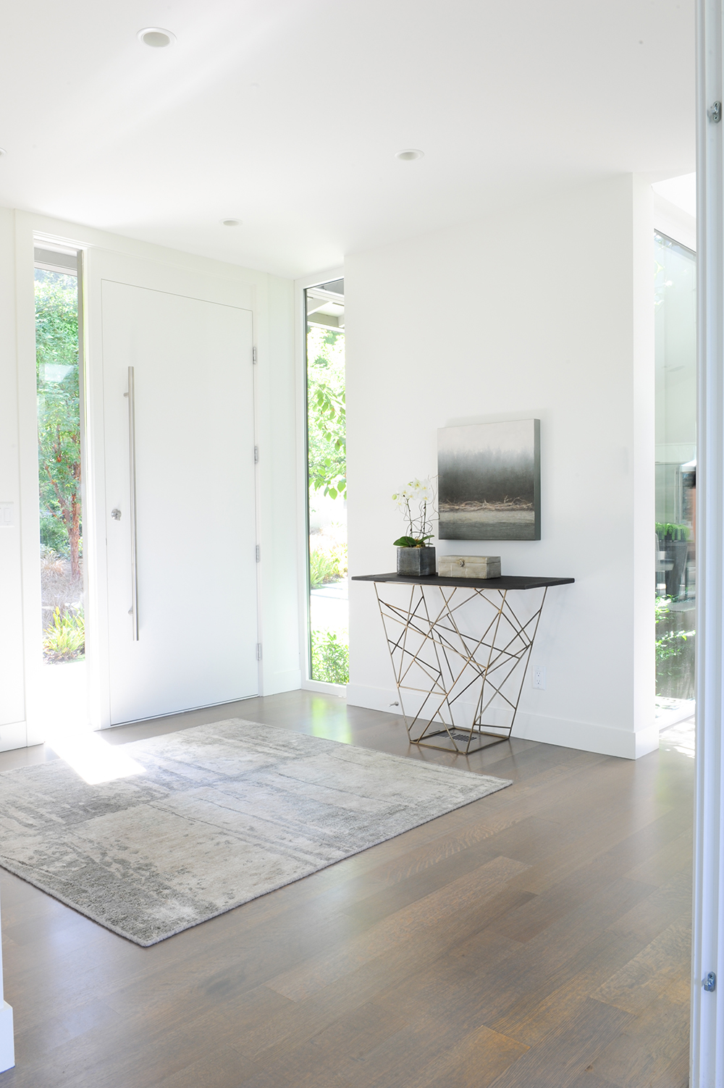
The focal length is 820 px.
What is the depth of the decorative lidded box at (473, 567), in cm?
397.7
